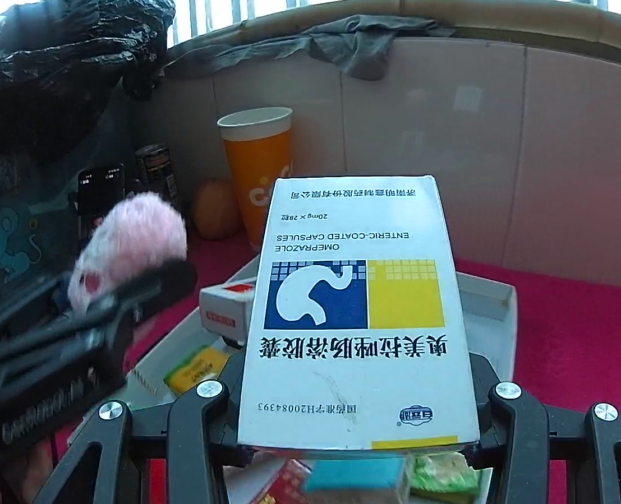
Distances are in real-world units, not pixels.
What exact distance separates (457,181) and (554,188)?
110 millimetres

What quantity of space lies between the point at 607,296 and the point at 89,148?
718mm

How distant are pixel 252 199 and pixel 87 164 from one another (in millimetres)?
283

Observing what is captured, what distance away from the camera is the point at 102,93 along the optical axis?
1.169 ft

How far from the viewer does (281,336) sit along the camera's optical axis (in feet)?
0.25

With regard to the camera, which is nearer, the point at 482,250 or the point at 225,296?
the point at 225,296

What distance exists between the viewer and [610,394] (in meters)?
0.19

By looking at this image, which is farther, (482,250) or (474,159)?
(482,250)

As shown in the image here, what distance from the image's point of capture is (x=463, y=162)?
0.33m

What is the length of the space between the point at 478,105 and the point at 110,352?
356 millimetres

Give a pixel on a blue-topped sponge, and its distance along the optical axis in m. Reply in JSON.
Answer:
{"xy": [354, 484], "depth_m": 0.136}

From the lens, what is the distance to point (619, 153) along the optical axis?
9.34 inches

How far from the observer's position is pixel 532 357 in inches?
9.91

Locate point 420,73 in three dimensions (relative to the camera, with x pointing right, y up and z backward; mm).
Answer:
(109, 185, -311)

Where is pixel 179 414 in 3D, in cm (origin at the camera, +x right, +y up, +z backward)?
(-3.1, -3.6, -6.9)

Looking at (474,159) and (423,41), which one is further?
(474,159)

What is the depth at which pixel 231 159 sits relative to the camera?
0.38 meters

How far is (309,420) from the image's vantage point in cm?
6.5
